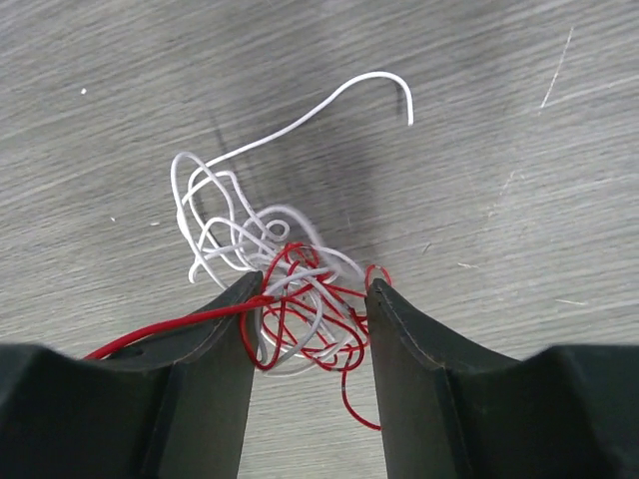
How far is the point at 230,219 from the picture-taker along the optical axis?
177 millimetres

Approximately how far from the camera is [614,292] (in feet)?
0.532

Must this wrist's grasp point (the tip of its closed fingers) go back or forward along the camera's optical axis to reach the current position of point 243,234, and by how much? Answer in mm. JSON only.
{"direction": "forward", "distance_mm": 26}

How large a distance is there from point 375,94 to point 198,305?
12.9 cm

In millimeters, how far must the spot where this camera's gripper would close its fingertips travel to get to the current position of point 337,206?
39

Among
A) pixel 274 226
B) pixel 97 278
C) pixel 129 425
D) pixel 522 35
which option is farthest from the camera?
pixel 97 278

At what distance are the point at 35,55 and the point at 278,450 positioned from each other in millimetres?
226

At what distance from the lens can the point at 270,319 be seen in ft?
0.618

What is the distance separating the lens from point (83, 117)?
6.77 inches

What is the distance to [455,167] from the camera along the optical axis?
15.6 cm

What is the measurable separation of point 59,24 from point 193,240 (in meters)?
0.105

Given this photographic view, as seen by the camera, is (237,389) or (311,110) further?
(311,110)

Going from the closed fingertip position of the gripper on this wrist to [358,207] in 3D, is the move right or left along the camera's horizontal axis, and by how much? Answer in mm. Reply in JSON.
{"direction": "right", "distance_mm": 19}

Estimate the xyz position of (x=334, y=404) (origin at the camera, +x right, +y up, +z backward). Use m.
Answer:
(0.007, -0.085, -0.201)

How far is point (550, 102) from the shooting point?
5.67 inches

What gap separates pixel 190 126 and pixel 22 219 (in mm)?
104

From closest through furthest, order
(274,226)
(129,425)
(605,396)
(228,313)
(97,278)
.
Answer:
(605,396) < (129,425) < (228,313) < (274,226) < (97,278)

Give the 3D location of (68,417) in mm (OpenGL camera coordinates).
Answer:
(-27, -19, -42)

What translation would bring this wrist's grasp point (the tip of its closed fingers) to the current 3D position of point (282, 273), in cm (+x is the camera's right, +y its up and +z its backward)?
(-1.5, 0.2, -3.0)

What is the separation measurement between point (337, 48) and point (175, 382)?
0.132m

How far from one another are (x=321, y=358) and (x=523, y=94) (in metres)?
0.144

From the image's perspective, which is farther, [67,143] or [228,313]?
[67,143]

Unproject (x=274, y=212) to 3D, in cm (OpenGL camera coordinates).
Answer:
(-2.1, 1.2, -17.2)

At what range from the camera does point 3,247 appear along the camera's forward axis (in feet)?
0.657

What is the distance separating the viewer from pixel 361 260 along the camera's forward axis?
174 millimetres

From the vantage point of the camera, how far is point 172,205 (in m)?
0.179
